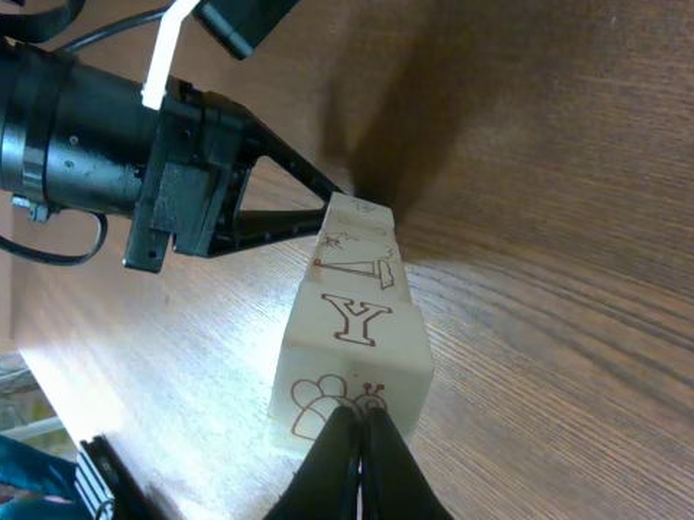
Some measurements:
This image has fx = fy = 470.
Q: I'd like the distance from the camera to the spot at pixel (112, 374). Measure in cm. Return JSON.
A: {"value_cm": 47.7}
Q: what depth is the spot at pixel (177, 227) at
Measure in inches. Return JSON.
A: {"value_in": 7.1}
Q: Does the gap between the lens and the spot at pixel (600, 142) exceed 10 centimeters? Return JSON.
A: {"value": true}
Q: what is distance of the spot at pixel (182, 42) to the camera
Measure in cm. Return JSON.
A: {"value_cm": 35.4}
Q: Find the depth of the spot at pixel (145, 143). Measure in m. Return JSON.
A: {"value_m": 0.180}
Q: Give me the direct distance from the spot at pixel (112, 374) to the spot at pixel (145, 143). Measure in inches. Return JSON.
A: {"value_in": 14.7}
